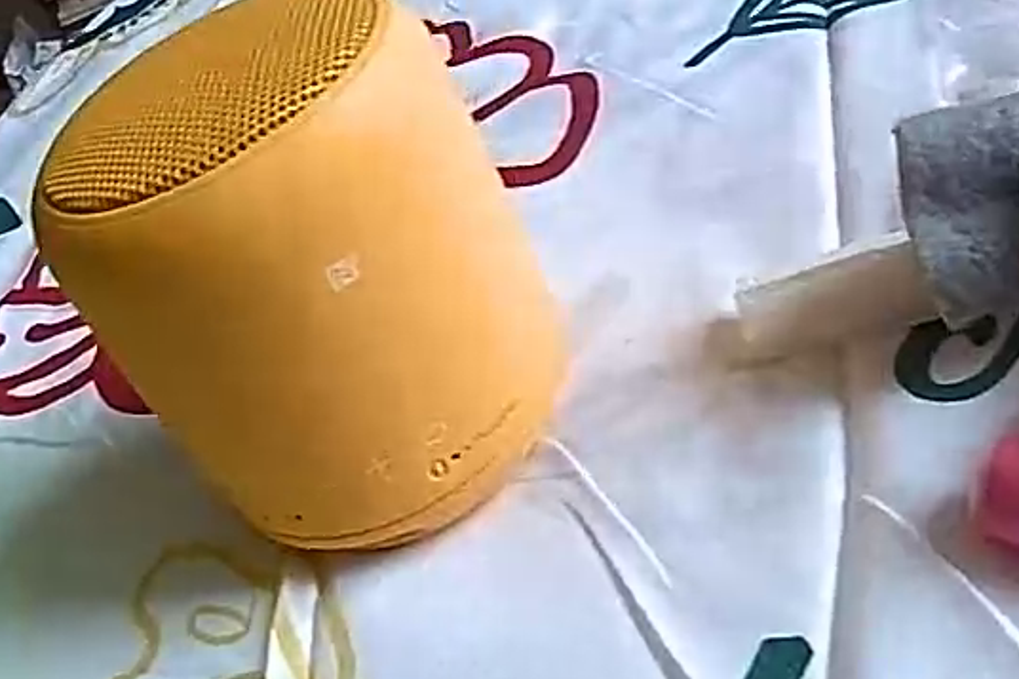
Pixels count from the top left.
Longest side of the mustard-yellow speaker — how long? -> 94 mm.
Quick check: the mustard-yellow speaker wider than 30 mm? Write 1 for yes and 0 for no. -> 1
What's the distance to the mustard-yellow speaker from the camera position? -> 153 mm.
